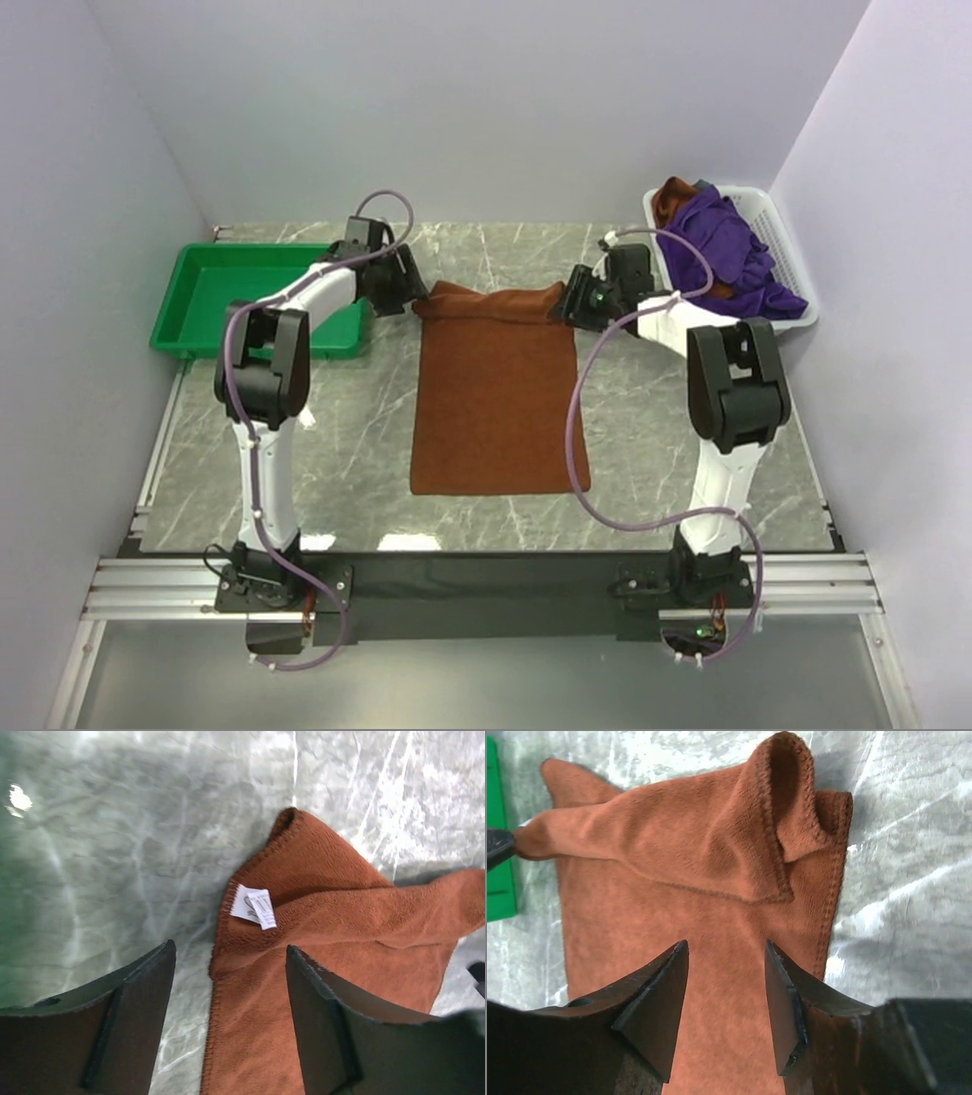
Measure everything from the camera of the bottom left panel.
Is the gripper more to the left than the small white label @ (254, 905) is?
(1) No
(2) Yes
2
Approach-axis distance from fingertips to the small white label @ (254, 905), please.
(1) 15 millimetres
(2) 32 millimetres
2
